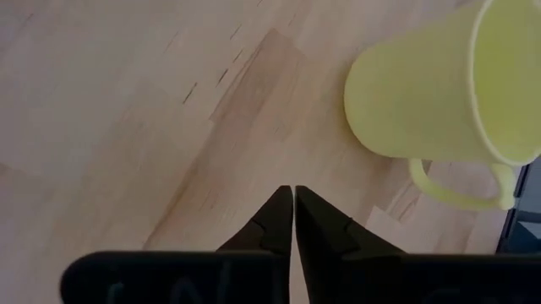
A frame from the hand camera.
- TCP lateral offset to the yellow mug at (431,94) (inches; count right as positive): +3
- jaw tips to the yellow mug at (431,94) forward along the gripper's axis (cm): 4
